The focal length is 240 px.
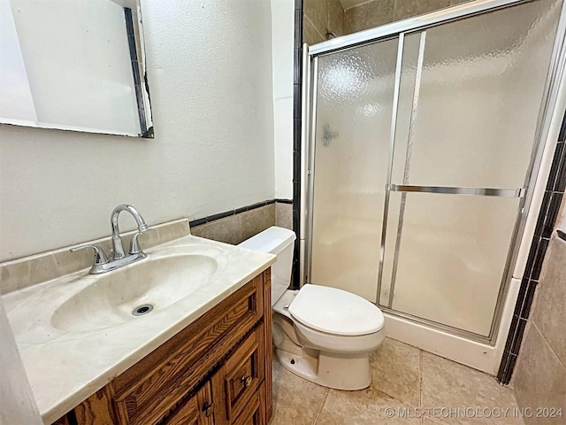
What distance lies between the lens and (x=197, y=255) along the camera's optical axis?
87cm

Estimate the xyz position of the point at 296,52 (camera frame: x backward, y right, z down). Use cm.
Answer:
(-137, 8, -91)

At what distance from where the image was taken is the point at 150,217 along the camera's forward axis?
93cm

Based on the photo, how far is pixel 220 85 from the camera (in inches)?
44.7

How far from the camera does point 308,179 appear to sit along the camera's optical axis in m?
1.59

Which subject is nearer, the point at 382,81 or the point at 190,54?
the point at 190,54

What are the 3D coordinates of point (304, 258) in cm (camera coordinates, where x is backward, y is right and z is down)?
(-172, 16, 33)

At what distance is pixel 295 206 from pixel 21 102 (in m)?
1.25

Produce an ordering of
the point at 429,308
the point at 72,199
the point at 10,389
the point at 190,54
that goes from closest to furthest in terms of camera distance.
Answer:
the point at 10,389 → the point at 72,199 → the point at 190,54 → the point at 429,308

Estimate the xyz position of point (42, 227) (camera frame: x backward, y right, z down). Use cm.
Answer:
(-67, -67, 4)

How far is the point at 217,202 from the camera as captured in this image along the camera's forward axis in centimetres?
119

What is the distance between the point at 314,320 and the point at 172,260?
674 millimetres

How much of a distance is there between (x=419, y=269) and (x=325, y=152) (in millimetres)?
951

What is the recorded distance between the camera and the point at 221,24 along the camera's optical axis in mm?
1110

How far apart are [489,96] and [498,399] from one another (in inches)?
57.2

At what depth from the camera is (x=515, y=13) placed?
103 centimetres

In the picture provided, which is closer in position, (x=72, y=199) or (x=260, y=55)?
(x=72, y=199)

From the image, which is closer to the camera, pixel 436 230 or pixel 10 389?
pixel 10 389

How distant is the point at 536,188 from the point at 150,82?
1643 millimetres

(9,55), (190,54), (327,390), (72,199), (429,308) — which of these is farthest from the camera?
(429,308)

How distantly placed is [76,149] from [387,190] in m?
1.46

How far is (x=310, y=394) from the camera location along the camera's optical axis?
1.20 m

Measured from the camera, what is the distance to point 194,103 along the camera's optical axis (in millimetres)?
1026
